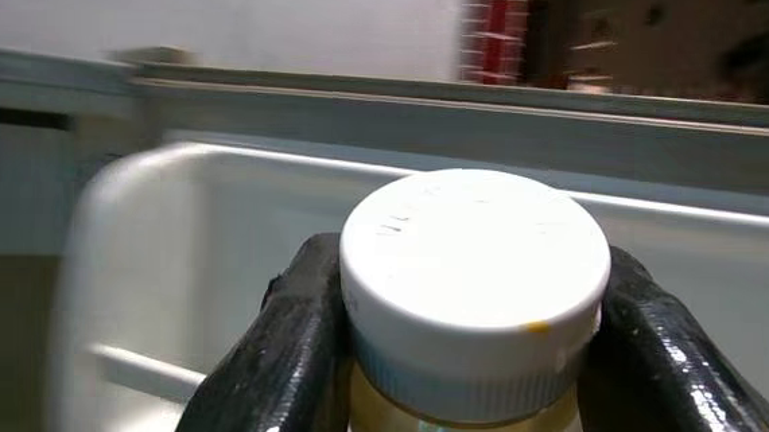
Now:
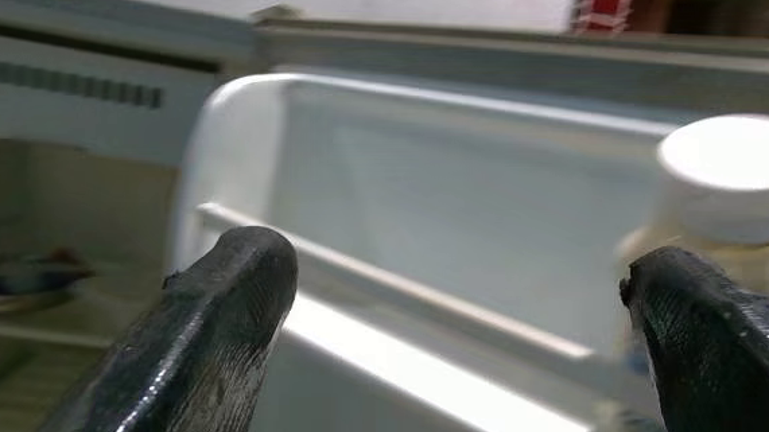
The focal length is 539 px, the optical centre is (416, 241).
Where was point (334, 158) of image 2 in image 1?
[280, 257]
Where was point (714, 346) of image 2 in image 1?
on the gripper
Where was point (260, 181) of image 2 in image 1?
[174, 296]
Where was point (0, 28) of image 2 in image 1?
out of view
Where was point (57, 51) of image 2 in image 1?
out of view
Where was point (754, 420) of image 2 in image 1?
on the gripper
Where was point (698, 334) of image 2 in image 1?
on the gripper
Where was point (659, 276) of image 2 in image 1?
on the gripper
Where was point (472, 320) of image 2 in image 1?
out of view
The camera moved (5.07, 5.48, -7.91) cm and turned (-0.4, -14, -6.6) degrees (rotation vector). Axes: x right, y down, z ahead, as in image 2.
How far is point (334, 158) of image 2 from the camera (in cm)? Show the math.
In image 1: (280, 257)
Lens distortion: small
Corrected for the turn = (280, 257) rotated by (0.4, 14, 6.6) degrees = (414, 245)
Shift in y = 245 - 158 = 87 px
Pixels from centre = 245 - 241 = 4 px
Depth = (focal length · move down - pixels from centre · move ahead) / shift = (539 · 5.48 - 4 · (-7.91)) / 87 = (2953.72 - (-31.64)) / 87 = 2985.36 / 87 = 34.3 cm
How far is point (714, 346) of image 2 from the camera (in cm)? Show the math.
In image 1: it moves with the camera, so can't triangulate
Depth by eye ≈ 7.3 cm
